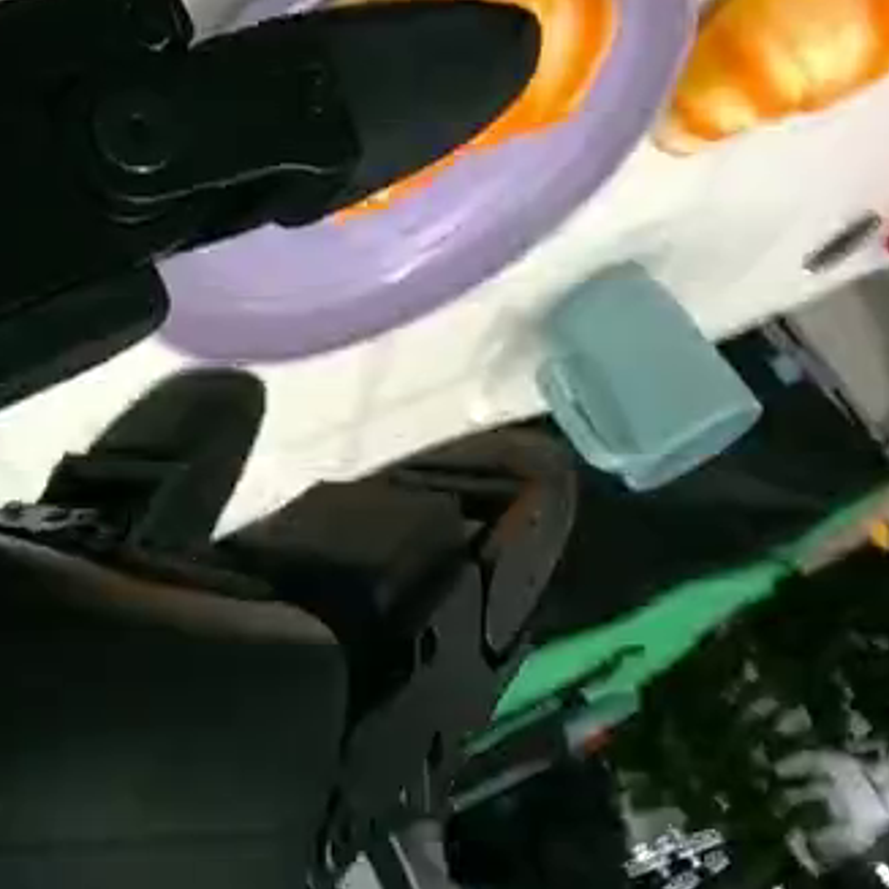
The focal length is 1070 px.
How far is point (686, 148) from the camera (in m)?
0.412
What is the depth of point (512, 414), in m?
0.655
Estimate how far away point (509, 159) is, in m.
0.388
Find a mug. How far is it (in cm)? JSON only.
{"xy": [648, 403], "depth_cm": 51.8}
